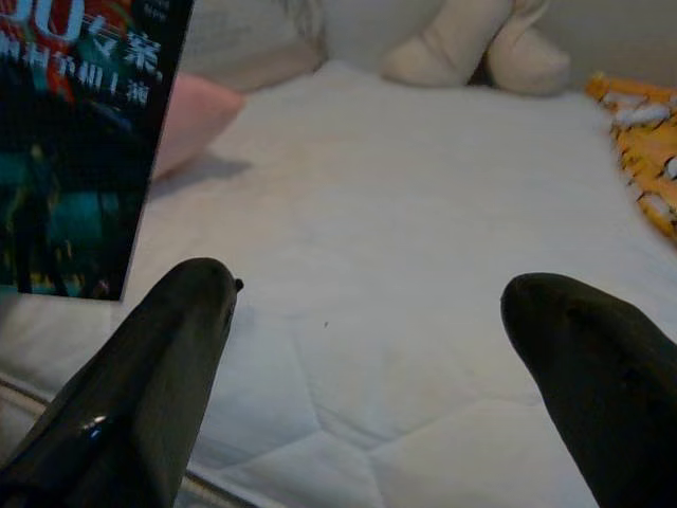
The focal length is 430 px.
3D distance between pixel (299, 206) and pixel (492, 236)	22 centimetres
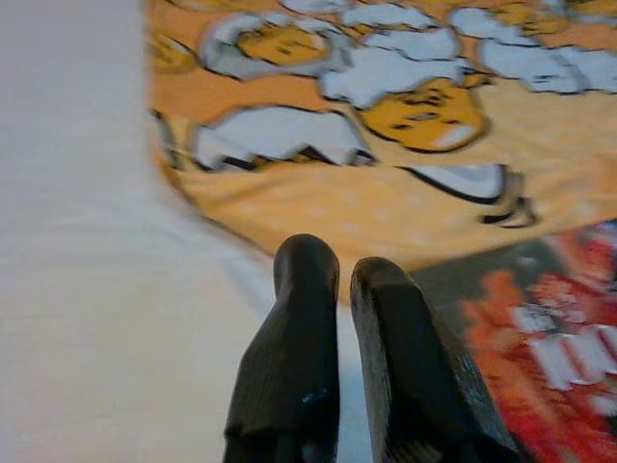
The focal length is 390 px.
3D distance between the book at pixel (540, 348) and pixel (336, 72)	33 centimetres
